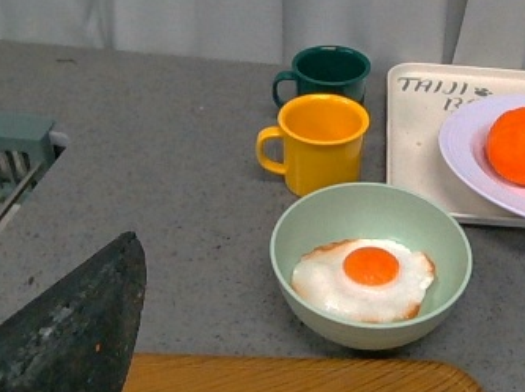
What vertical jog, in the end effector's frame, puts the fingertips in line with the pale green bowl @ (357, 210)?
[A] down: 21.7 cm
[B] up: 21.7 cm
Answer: [A] down: 21.7 cm
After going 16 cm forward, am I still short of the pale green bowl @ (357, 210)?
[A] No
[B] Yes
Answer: [B] Yes
